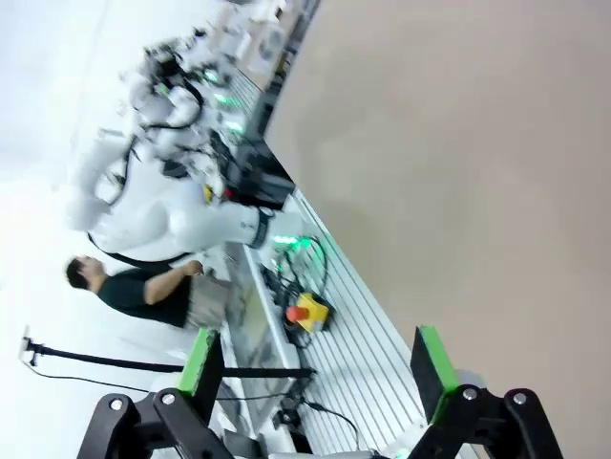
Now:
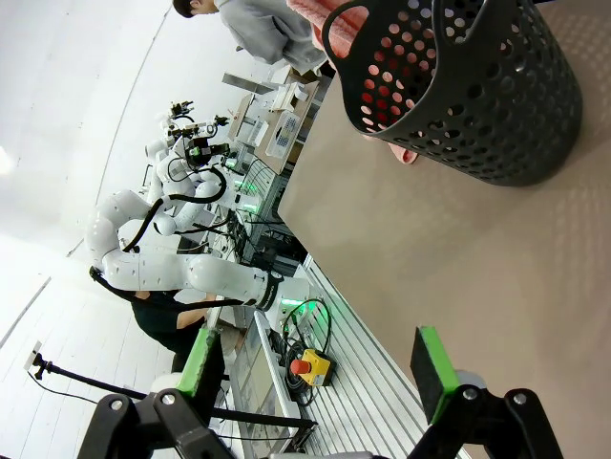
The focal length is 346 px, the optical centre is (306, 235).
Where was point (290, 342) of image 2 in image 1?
[285, 283]
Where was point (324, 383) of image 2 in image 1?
[321, 329]
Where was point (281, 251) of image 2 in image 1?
[269, 170]
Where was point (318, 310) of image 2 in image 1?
[313, 249]
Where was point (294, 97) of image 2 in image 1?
[278, 8]
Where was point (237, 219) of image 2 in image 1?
[220, 140]
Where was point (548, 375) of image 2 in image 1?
[565, 395]
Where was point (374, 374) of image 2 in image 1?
[374, 326]
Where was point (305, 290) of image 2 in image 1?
[297, 225]
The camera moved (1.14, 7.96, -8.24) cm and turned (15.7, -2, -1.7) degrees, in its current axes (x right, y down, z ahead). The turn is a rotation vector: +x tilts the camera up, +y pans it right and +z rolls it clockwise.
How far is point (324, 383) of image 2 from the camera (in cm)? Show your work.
In image 1: (321, 329)
Lens distortion: too large to triangulate
Estimated depth: about 85.5 cm
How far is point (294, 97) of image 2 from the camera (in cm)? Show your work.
In image 1: (278, 8)
Lens distortion: too large to triangulate
Estimated depth: about 200.0 cm
